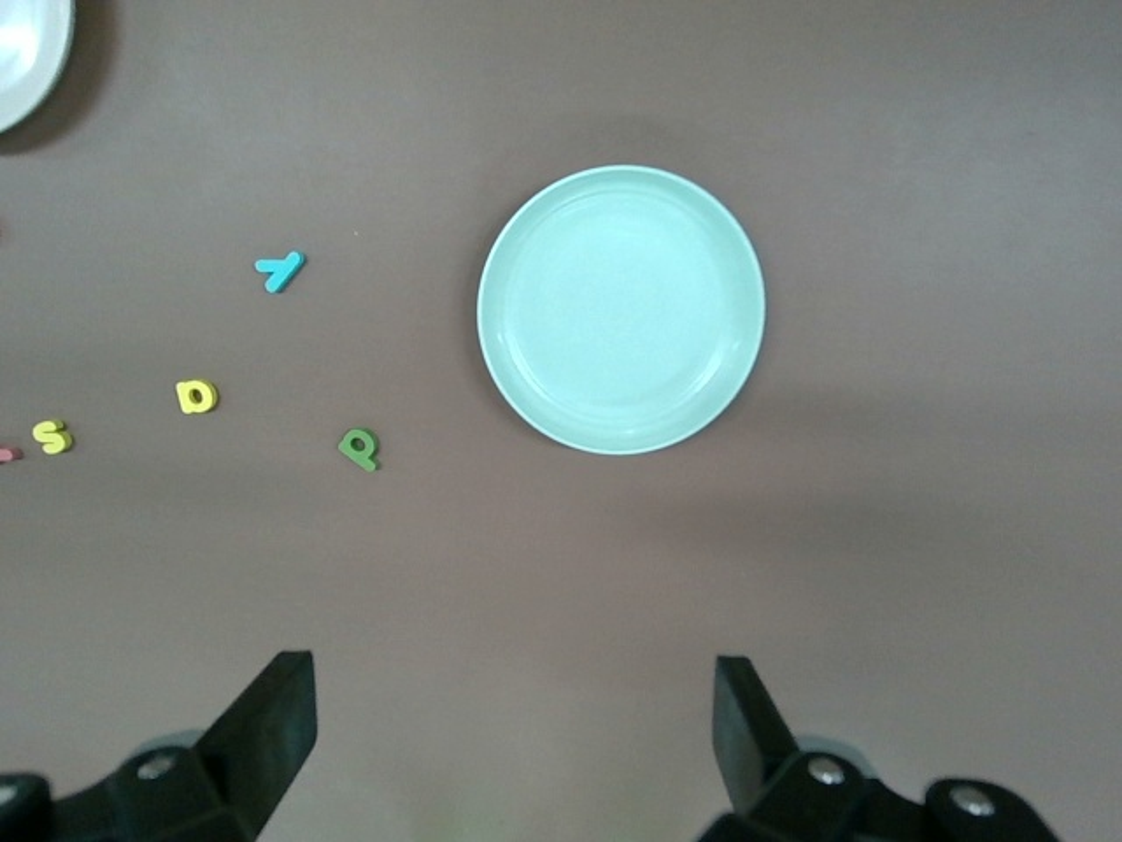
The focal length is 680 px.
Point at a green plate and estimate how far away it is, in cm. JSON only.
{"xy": [621, 309], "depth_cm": 48.9}
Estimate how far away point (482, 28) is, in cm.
44.6
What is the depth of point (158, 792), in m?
0.097
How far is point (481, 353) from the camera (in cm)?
50.1
